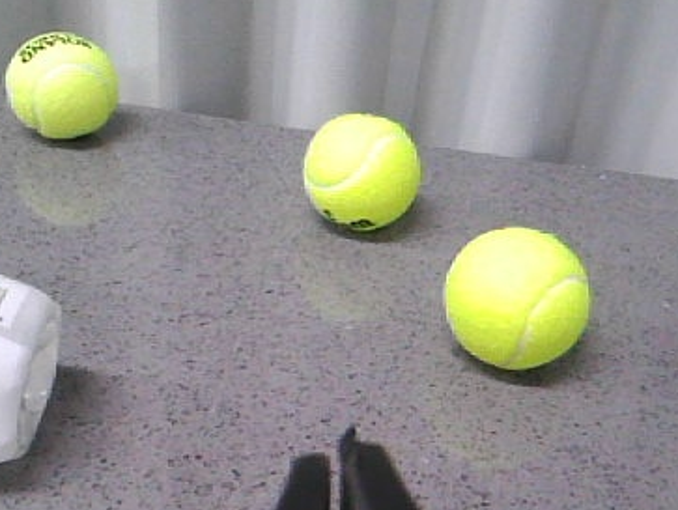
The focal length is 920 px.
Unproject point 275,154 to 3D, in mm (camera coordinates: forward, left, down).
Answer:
(618, 43, -68)

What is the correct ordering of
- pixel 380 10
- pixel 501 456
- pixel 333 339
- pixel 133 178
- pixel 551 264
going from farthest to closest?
pixel 380 10 → pixel 133 178 → pixel 333 339 → pixel 551 264 → pixel 501 456

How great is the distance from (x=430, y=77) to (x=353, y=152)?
7.01 inches

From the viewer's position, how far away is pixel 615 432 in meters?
0.408

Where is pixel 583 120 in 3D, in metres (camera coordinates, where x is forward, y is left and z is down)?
(0.669, -0.176, -0.097)

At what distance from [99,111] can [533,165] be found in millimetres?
295

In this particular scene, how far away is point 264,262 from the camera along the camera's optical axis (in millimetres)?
498

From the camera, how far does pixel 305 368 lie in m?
0.423

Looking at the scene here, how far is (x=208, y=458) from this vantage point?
0.368m

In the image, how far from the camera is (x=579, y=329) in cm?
42.3

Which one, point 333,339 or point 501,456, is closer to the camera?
point 501,456

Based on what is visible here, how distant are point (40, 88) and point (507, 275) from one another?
12.42 inches

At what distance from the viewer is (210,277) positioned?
0.481m

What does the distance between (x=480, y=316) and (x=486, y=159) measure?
0.840ft

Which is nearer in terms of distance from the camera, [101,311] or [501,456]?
[501,456]

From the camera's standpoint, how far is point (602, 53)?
644 mm

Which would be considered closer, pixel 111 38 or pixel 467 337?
pixel 467 337

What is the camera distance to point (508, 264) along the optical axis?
410mm

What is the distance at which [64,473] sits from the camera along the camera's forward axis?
354 millimetres

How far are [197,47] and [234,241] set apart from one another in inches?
7.74

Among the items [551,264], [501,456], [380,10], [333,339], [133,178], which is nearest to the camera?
[501,456]

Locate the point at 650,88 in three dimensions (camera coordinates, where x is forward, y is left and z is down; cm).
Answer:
(64.5, -21.6, -11.5)

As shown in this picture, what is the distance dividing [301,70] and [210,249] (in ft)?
0.641
